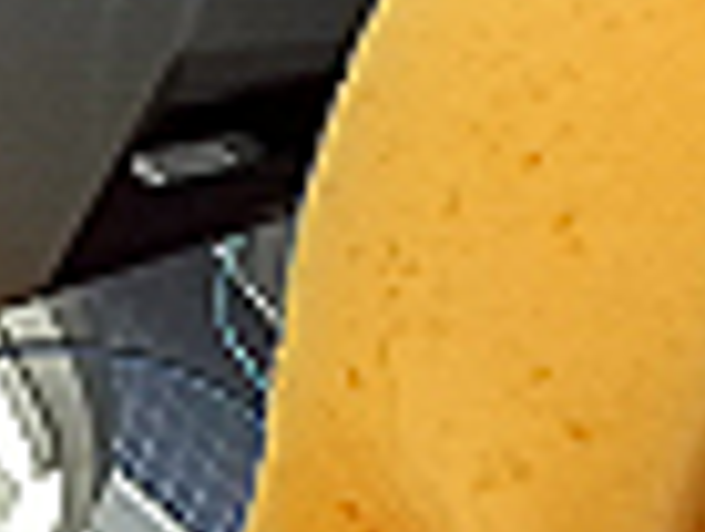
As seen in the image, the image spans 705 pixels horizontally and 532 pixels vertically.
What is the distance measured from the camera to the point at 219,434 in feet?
3.910

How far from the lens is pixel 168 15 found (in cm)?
25.4

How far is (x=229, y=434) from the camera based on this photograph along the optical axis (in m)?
1.176

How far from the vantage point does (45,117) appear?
8.85 inches

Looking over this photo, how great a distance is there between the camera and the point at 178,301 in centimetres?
114.5

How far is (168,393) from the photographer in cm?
122.9

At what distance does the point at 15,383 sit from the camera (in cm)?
68.9
